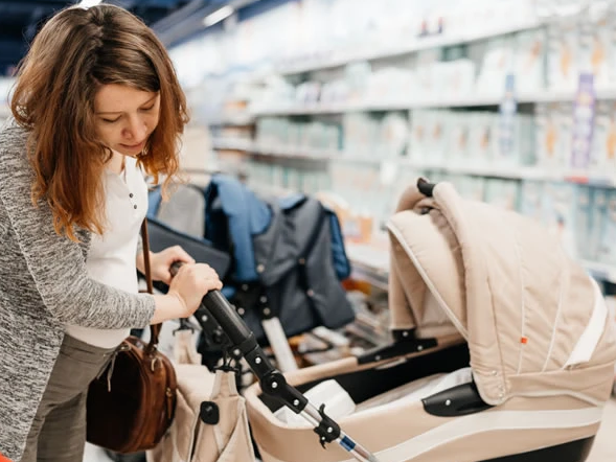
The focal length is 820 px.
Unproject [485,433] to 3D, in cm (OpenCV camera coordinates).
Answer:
(45, 52, 211)

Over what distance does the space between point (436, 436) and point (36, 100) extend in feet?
4.16

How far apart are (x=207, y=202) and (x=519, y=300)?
1.34 m

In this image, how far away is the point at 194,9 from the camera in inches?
559

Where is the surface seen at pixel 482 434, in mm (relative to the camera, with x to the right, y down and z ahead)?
(447, 520, 2105)

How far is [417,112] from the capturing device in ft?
19.7

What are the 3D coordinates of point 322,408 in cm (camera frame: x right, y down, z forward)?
(3, 42, 193)

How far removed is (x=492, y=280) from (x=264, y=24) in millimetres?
9298

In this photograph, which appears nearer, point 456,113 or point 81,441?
point 81,441

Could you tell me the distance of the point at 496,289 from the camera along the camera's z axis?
81.7 inches

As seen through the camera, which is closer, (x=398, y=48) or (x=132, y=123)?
(x=132, y=123)

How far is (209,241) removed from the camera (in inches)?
116

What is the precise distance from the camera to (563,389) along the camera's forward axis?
2.13 meters

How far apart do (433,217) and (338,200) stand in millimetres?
2948

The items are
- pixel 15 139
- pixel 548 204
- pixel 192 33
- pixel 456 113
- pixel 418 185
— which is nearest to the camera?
pixel 15 139

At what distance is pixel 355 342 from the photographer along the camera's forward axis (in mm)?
3824

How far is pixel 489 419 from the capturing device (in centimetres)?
210

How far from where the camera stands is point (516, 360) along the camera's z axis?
2.08 m

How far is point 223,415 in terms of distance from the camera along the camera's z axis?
191cm

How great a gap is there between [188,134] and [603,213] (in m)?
3.58

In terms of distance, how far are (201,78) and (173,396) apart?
1215 centimetres

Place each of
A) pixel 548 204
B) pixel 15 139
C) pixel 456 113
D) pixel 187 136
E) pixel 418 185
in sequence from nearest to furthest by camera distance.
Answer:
pixel 15 139 → pixel 418 185 → pixel 548 204 → pixel 456 113 → pixel 187 136

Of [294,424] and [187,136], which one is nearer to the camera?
[294,424]
